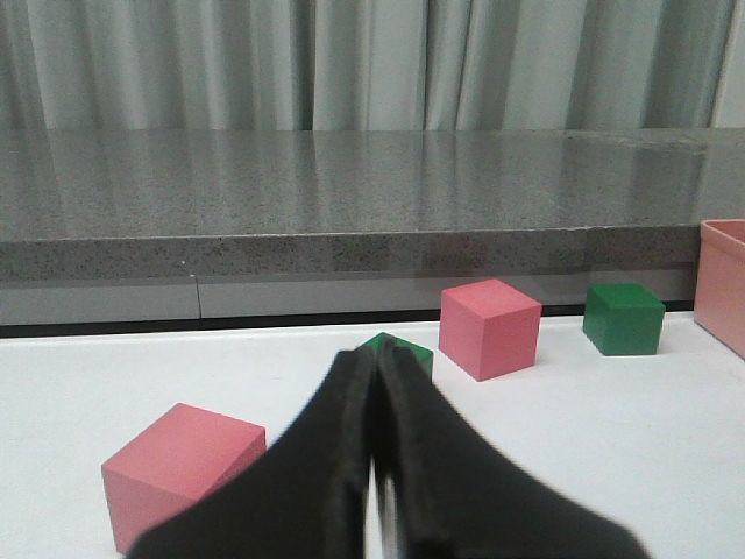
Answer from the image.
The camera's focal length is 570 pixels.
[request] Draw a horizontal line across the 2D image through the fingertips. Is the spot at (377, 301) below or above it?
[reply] above
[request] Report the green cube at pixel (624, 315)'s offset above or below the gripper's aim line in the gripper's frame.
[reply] 147 millimeters down
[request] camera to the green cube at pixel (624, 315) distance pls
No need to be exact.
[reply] 492 millimeters
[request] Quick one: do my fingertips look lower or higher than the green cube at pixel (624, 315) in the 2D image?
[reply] lower
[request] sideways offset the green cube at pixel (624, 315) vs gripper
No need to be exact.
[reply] 219 millimeters to the right
